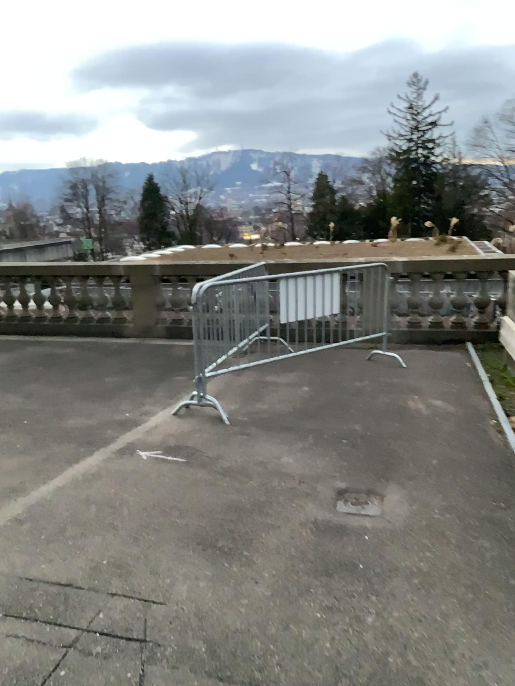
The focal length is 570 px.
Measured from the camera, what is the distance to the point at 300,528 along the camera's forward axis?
3.08 m

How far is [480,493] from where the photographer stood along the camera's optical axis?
339cm

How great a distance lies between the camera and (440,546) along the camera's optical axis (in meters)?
2.88

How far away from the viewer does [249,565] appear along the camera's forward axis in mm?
2744

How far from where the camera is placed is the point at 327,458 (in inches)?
155

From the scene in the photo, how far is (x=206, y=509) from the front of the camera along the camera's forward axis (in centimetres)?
328

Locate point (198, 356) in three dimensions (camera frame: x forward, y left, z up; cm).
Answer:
(495, 50, -18)

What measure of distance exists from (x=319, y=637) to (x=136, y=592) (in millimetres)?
834

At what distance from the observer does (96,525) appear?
122 inches

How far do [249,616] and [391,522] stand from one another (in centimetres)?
107

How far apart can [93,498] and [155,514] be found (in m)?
0.45

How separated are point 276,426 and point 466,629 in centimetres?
240

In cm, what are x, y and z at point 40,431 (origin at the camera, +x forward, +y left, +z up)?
(457, 173, -77)

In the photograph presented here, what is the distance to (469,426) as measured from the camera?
439 cm

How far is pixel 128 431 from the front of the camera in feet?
14.8

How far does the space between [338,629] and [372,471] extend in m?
1.51

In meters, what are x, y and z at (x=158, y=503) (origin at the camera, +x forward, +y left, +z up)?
(3.34, 0.57, -0.99)
